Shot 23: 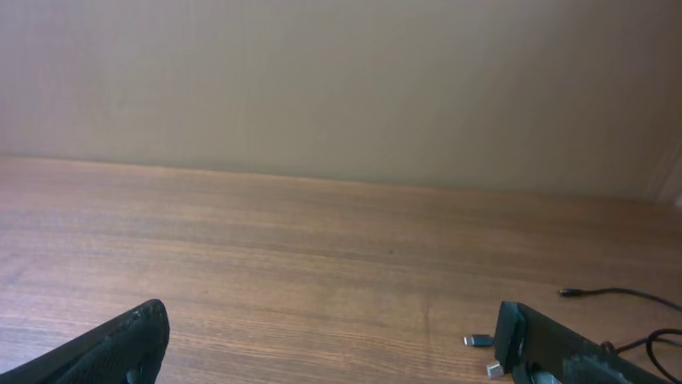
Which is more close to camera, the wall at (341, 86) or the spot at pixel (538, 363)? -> spot at pixel (538, 363)
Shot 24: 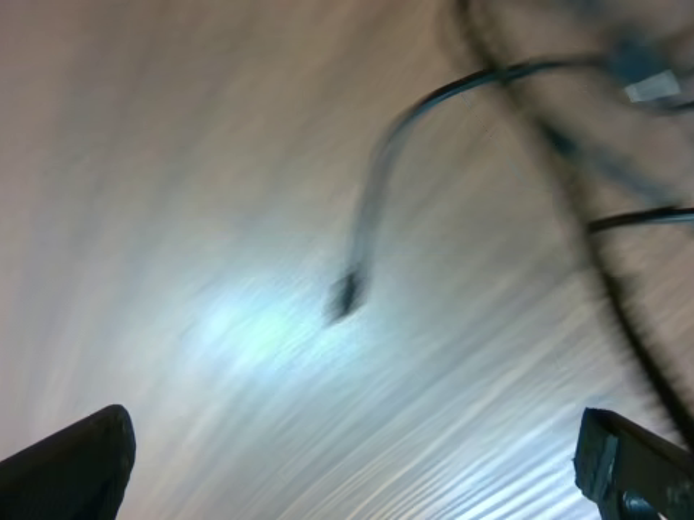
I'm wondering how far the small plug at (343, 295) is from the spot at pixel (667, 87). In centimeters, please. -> 18.4
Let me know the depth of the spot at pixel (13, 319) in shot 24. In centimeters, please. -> 41.8
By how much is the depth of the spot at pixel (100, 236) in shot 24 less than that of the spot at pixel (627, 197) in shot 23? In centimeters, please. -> 27.3
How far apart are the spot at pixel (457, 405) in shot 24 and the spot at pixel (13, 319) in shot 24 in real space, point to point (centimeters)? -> 38.7
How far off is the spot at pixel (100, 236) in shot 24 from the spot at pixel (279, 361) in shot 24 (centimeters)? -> 15.8
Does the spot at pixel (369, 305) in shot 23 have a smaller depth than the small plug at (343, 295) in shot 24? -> no
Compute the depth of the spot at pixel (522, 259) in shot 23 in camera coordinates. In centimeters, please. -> 43.5
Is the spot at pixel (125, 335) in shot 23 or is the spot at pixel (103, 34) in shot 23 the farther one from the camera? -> spot at pixel (103, 34) in shot 23
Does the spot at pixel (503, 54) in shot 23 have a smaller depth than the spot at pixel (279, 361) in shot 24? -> no
